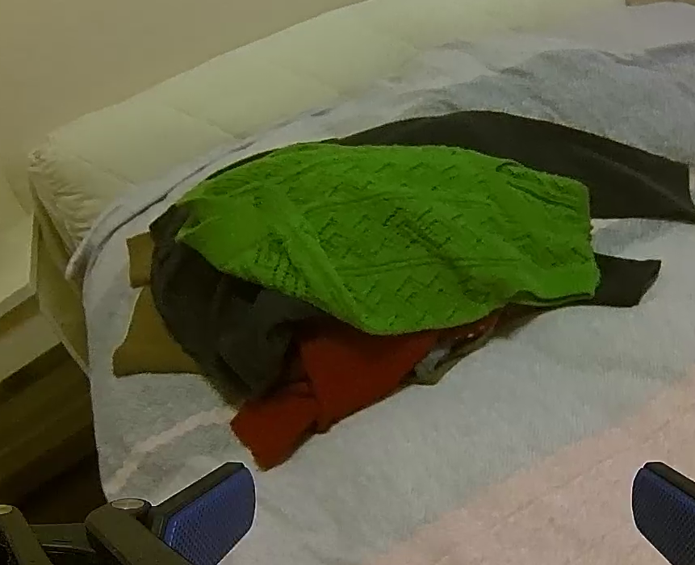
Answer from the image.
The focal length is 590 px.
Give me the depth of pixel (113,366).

Approx. 30.9 in.

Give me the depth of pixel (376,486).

Approx. 22.9 in.

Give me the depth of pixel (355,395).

Approx. 25.3 in.

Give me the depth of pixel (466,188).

Approx. 26.9 in.

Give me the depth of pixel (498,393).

Approx. 24.8 in.

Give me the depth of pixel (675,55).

Approx. 39.1 in.

